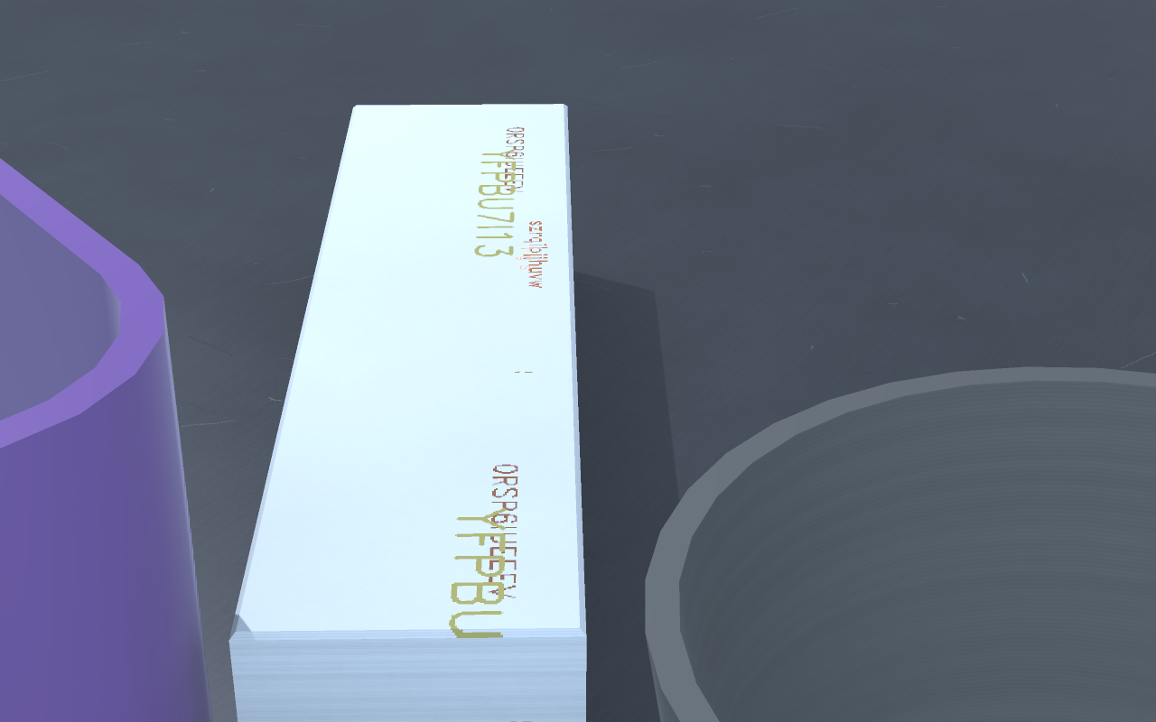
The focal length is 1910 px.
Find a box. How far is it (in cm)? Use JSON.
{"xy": [428, 439], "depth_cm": 28.1}
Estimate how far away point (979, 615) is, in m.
0.210
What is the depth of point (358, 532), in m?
0.260
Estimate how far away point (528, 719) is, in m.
0.247
